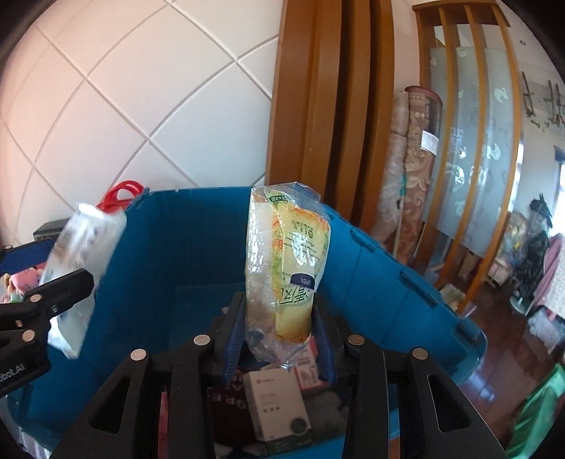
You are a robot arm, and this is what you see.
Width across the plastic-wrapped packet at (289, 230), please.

~4.0 centimeters.

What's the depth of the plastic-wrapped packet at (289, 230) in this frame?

~10.7 centimeters.

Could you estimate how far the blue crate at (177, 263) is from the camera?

~56.5 centimeters.

